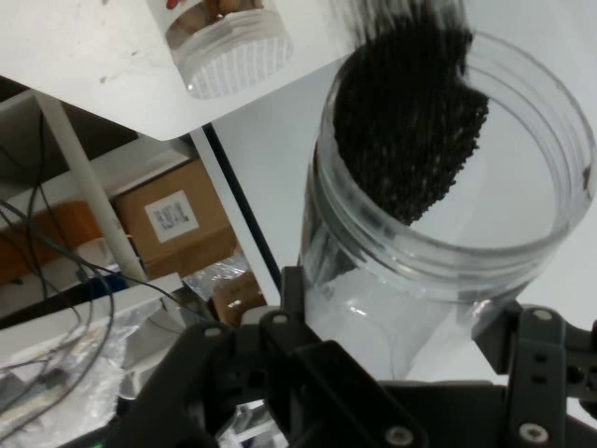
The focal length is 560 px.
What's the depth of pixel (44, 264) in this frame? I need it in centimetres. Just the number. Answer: 120.3
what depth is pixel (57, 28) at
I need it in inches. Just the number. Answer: 16.5
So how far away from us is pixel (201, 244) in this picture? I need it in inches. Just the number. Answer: 52.6
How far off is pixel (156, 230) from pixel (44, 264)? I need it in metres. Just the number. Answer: 0.249
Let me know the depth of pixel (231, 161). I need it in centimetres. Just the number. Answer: 104.1
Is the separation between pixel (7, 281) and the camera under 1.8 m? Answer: yes
